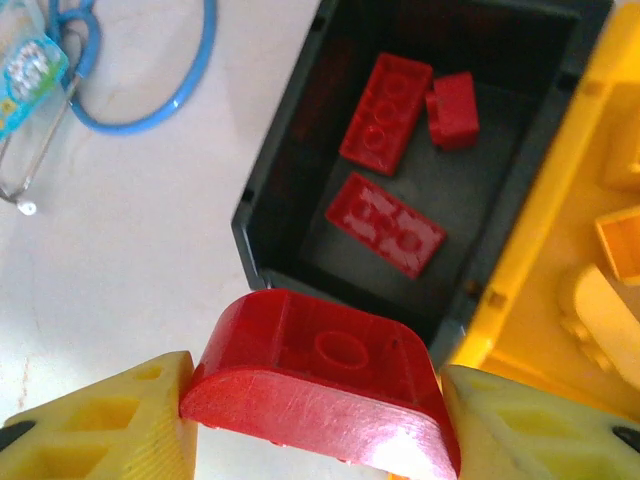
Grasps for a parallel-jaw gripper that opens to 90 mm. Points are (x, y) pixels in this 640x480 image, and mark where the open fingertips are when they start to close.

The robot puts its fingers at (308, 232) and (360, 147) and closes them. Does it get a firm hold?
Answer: No

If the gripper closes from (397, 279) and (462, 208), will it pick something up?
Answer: No

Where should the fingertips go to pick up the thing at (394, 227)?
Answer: [[354, 257], [413, 187]]

